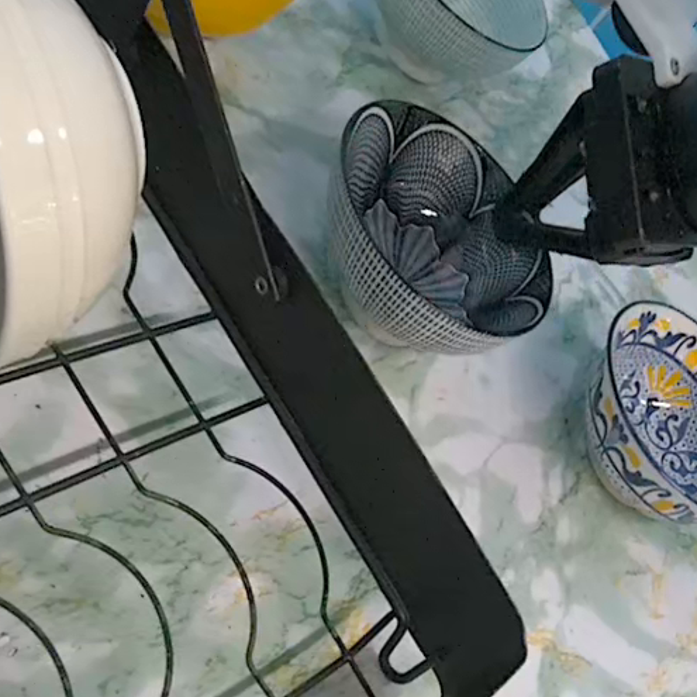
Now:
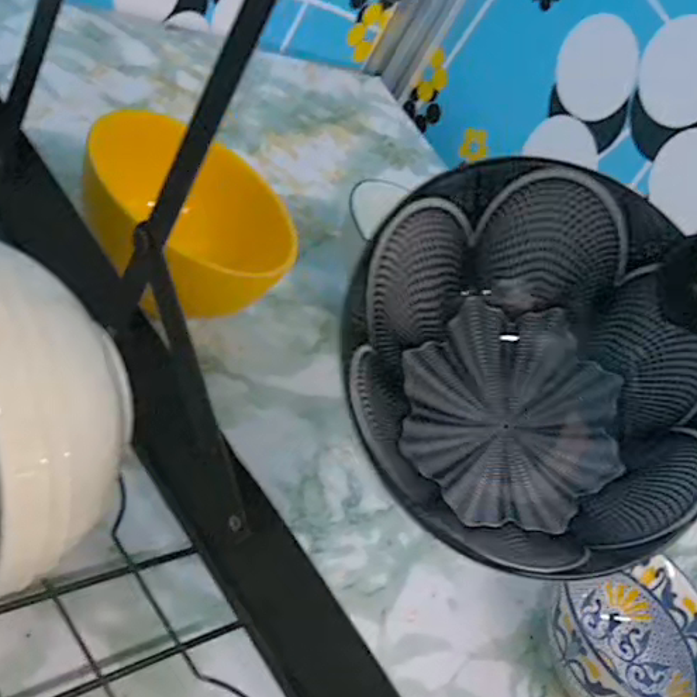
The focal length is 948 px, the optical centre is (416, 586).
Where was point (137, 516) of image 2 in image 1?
[149, 274]
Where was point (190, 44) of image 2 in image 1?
out of view
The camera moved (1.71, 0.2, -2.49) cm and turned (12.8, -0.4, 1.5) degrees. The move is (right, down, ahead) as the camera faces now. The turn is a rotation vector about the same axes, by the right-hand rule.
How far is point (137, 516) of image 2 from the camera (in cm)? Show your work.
Same point in image 1: (149, 274)
Lens distortion: small, but non-square pixels can throw off triangulation
Depth ≈ 41.3 cm
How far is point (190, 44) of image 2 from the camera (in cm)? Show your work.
Same point in image 1: out of view, so can't triangulate
Depth ≈ 70.4 cm
